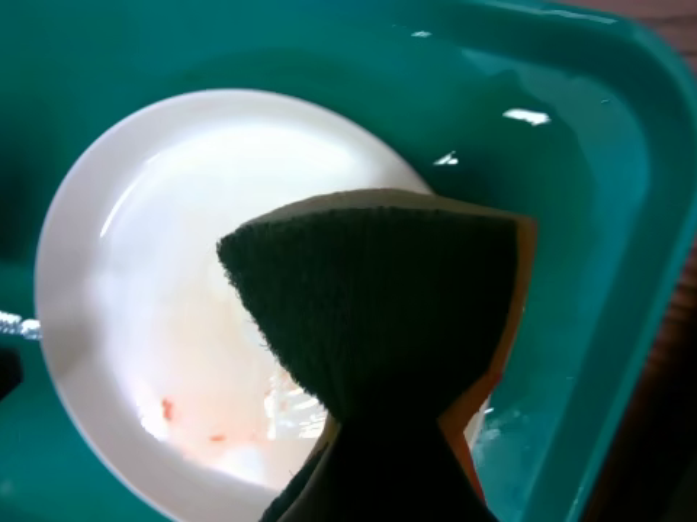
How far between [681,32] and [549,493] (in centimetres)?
16.8

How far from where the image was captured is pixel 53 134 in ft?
0.70

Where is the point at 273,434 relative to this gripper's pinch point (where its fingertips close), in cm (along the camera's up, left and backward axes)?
(-4.3, 4.1, -11.8)

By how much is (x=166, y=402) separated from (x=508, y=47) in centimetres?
20.7

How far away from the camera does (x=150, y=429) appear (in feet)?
0.75

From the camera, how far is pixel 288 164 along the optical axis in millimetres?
183

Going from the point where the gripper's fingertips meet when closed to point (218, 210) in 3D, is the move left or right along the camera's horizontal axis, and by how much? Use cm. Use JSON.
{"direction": "left", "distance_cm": 6.0}

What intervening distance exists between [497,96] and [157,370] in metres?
0.19

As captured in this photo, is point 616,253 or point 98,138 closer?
point 616,253

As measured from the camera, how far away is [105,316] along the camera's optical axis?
0.725 feet

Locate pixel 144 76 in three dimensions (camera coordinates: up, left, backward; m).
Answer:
(0.074, 0.081, -0.194)

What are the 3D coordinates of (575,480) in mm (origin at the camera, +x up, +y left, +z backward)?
(-81, -83, -166)

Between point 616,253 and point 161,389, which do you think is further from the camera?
point 161,389

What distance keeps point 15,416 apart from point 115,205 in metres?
0.14

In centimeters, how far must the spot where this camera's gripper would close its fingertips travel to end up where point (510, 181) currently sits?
10.4

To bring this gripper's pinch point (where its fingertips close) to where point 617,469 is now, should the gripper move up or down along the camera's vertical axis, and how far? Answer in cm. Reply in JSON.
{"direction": "down", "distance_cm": 4.6}

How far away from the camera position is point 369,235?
0.08 meters

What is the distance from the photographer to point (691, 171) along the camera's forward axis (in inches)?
5.36

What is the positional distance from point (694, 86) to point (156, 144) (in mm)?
191

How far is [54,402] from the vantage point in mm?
249

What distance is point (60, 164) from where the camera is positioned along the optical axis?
0.22 m

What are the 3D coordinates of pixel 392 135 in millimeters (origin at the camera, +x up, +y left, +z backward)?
(46, -17, -171)

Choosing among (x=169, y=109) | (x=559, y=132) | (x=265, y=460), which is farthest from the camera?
(x=265, y=460)

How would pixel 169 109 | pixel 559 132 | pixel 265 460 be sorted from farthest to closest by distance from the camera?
pixel 265 460, pixel 169 109, pixel 559 132

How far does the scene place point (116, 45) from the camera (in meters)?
0.20

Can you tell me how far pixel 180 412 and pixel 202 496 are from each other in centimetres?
4.0
